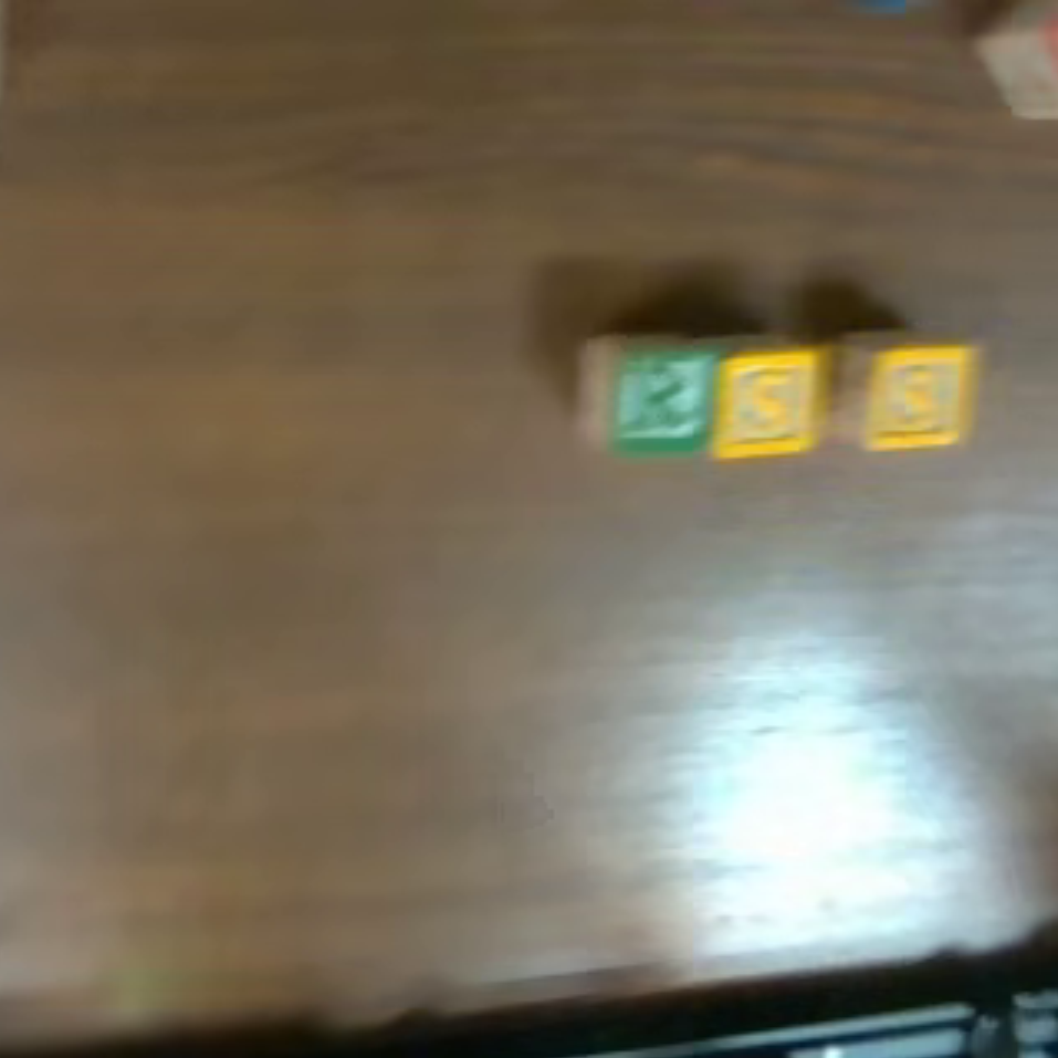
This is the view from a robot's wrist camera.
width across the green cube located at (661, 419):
1.2 inches
